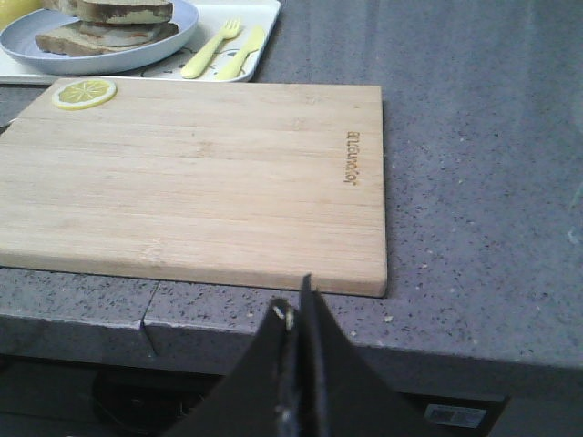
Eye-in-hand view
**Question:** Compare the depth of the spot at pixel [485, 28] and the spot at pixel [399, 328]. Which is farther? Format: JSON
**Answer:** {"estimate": "spot at pixel [485, 28]"}

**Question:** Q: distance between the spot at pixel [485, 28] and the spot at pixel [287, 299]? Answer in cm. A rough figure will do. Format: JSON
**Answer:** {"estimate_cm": 49}

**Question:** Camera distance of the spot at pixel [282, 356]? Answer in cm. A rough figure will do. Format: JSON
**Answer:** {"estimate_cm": 8}

